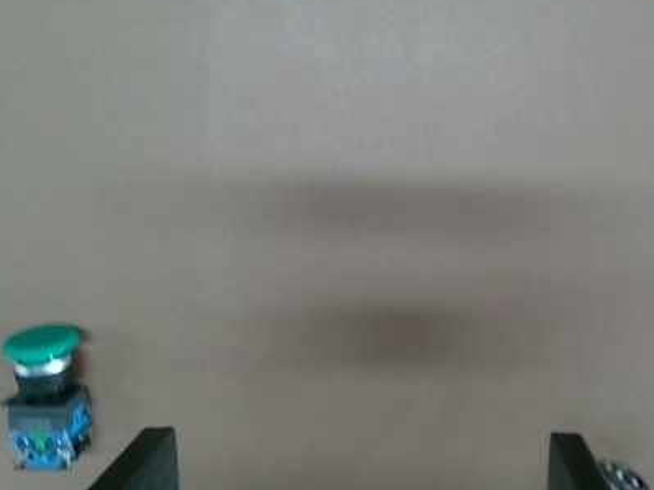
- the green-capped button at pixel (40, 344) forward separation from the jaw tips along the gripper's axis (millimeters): 187
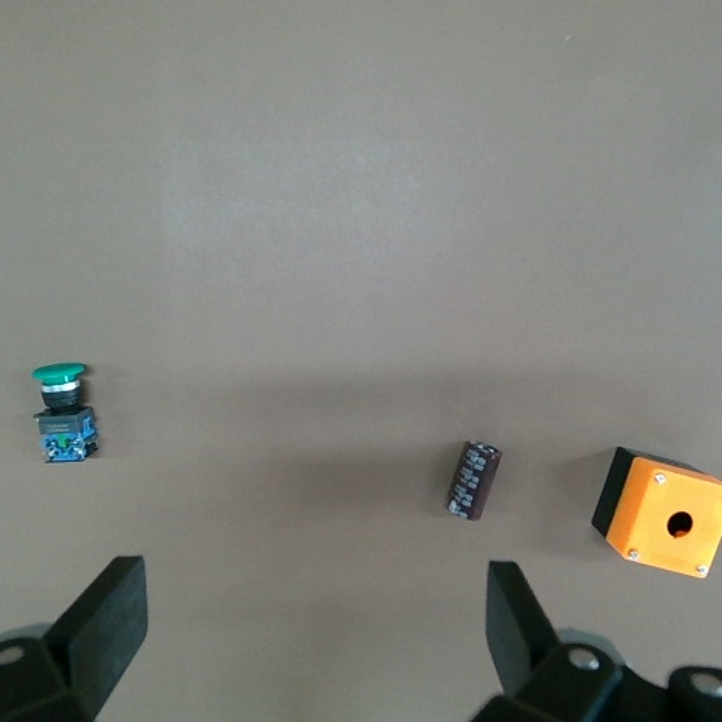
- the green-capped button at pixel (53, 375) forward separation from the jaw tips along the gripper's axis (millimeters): 299
